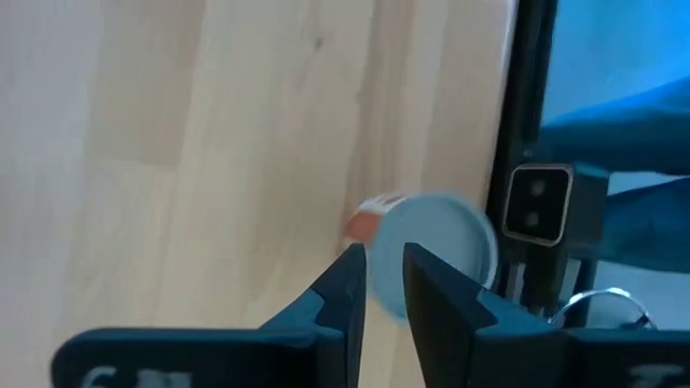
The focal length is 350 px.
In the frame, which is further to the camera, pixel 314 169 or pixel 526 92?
pixel 526 92

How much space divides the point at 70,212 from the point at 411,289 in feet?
0.60

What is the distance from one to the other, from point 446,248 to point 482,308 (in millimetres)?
100

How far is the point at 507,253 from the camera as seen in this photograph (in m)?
0.21

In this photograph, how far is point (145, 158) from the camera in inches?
7.29

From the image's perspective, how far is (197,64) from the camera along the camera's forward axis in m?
0.19

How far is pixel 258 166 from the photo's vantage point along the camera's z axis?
19.8 cm

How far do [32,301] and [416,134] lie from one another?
22.8 cm

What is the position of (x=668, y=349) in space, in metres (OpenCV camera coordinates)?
(0.032, 0.015, 0.035)

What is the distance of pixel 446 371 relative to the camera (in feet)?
0.22

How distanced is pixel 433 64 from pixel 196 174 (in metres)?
0.16

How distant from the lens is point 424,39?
21.5 centimetres

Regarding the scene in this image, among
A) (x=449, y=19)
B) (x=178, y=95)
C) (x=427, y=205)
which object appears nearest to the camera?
(x=427, y=205)

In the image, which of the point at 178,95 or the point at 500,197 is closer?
the point at 178,95

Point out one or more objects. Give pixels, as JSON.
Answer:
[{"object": "red can", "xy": [432, 250]}]

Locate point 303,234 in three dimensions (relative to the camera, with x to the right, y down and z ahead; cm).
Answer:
(-2.6, 2.1, 20.4)

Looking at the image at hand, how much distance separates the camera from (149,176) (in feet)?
0.61

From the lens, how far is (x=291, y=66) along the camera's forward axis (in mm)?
199
